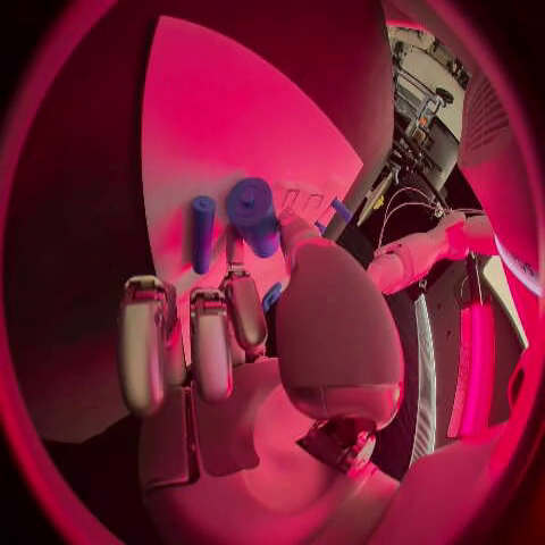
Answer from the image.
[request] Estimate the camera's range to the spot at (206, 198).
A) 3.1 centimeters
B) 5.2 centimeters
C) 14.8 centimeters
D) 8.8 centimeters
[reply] D
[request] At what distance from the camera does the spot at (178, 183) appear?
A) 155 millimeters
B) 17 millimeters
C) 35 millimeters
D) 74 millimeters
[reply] D
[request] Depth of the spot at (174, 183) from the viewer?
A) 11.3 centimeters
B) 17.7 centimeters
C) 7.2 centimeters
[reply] C
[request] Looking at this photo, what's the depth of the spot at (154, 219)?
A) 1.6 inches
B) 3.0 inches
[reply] B
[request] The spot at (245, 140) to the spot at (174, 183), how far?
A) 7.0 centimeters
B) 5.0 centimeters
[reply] B
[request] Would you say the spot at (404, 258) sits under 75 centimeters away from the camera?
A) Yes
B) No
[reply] A
